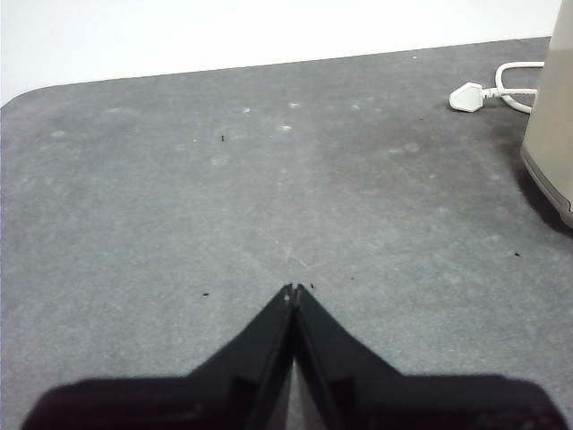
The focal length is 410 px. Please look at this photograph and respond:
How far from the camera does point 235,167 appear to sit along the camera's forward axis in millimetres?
408

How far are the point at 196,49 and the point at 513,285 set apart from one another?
57.9 cm

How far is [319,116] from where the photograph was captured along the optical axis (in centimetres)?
49.6

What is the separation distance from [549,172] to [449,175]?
0.083 m

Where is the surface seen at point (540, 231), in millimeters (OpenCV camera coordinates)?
(183, 12, 303)

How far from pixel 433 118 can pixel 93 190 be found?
0.372 m

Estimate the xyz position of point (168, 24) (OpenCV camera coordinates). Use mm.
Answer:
(-191, -293, 628)

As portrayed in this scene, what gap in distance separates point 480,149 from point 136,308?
1.134ft

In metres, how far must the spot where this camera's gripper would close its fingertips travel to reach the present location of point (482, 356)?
0.146

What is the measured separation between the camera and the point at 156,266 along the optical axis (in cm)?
29.8

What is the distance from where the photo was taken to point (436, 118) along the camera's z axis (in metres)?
0.470

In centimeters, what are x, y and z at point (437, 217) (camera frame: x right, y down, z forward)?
(11.5, 0.1, 32.4)

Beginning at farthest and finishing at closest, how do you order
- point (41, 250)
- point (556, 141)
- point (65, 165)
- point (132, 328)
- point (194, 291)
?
point (65, 165) > point (41, 250) > point (556, 141) > point (194, 291) > point (132, 328)

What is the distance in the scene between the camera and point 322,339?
0.093 metres

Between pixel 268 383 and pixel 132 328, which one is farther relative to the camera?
pixel 132 328

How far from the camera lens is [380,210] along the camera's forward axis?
0.335 meters

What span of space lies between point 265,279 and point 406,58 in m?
0.516

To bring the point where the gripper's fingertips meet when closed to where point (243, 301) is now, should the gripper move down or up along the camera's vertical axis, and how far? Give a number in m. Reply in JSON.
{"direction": "down", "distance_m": 0.029}

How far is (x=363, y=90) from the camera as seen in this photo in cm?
55.6

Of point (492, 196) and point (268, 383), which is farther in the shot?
point (492, 196)

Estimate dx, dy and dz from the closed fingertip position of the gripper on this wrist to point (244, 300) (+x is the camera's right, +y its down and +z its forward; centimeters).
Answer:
(-3.1, 2.9, 13.3)

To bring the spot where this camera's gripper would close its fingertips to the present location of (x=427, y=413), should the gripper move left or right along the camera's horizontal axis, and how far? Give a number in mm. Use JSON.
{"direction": "right", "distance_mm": 17}

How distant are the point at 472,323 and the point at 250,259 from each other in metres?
0.151

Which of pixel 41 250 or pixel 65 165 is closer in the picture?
pixel 41 250

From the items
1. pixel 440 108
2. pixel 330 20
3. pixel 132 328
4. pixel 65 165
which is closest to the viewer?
pixel 132 328

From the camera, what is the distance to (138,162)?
1.411ft

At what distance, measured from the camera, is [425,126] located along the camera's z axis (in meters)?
0.455
